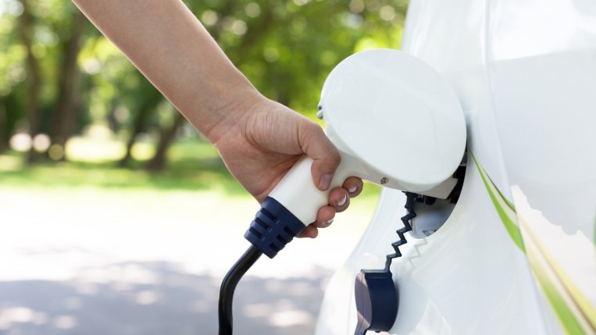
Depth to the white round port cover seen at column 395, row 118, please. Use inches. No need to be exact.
35
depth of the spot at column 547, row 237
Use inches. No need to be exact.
30
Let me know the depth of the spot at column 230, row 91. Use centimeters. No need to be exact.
113
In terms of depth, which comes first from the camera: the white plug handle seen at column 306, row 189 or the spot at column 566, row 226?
spot at column 566, row 226
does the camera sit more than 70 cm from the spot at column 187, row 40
yes
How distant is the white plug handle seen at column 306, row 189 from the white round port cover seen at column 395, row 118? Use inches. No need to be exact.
6
